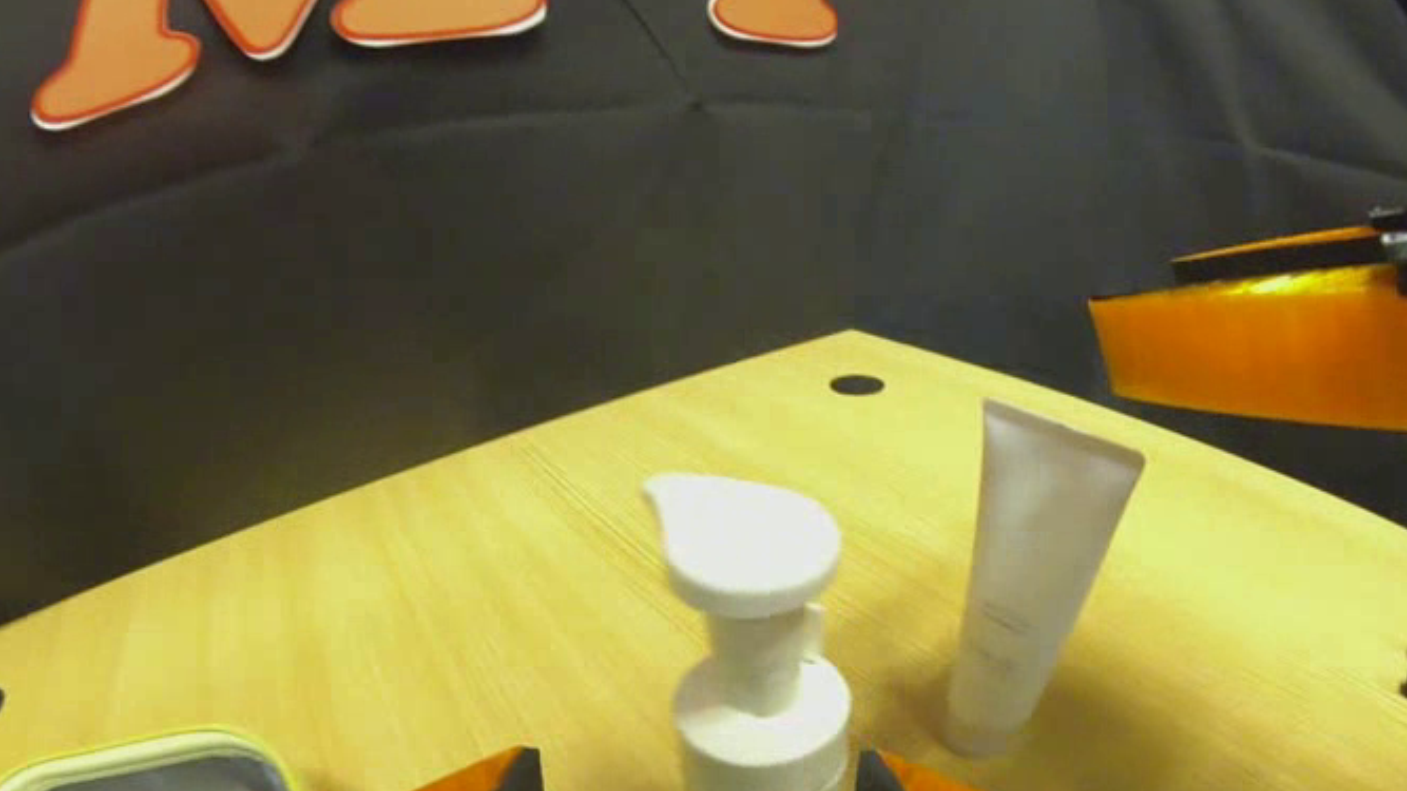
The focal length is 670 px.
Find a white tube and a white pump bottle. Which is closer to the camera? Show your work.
White tube: at (1064, 477), depth: about 18.3 cm
White pump bottle: at (762, 730), depth: about 14.7 cm
Compare the depths: 14.7 < 18.3
Closer to the camera: white pump bottle
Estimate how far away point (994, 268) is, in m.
0.669
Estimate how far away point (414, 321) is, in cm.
51.2
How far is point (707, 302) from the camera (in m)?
0.688
